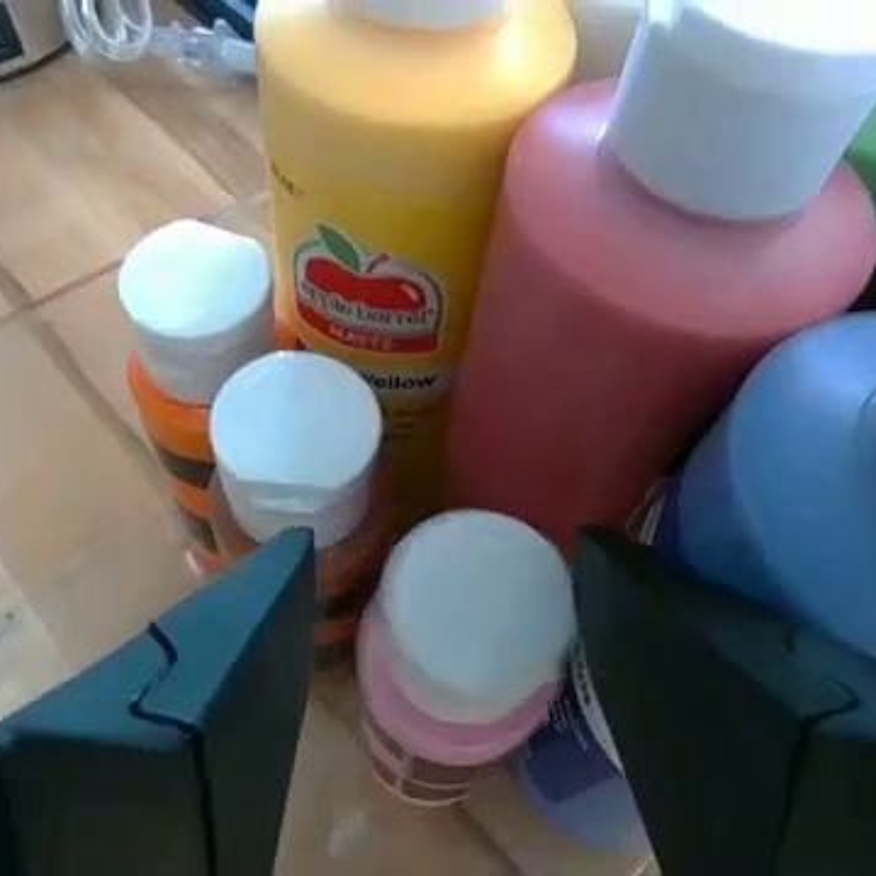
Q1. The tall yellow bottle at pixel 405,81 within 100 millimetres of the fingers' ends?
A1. yes

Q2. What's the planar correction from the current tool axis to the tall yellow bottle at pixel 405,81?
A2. It's 0.8 centimetres to the left and 6.3 centimetres up in the gripper's frame.

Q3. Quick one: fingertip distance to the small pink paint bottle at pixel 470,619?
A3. It's 0.8 centimetres.

